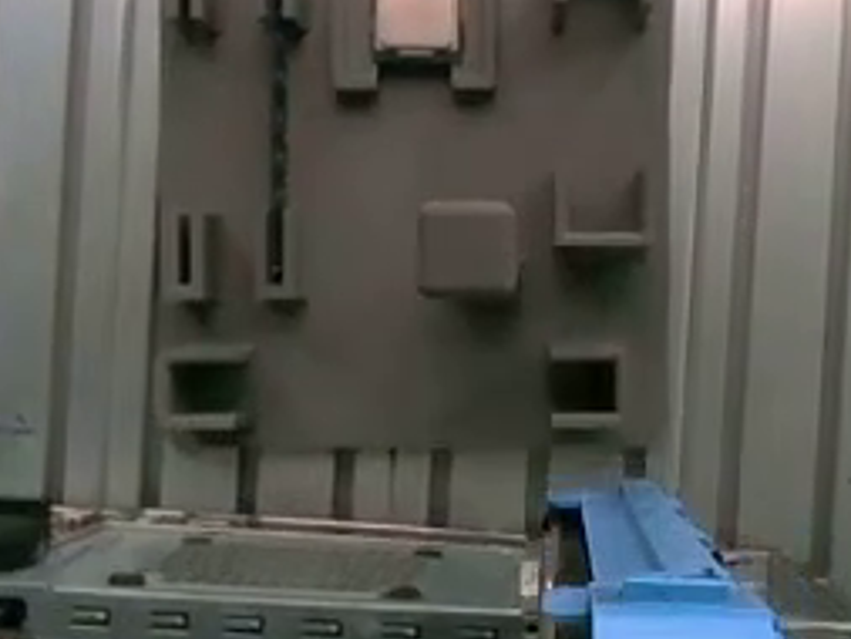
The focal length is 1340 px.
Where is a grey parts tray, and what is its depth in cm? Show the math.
Pixel: (412, 102)
Opposite edges: (159, 183), (664, 183)
Span in pixels = 664 - 159 = 505 px
Actual span ≈ 20.7 cm
Depth = focal length * actual span / span in pixels = 1340 * 20.7 / 505 = 54.9 cm
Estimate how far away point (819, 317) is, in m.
0.558
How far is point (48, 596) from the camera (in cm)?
37.9
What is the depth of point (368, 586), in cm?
40.6
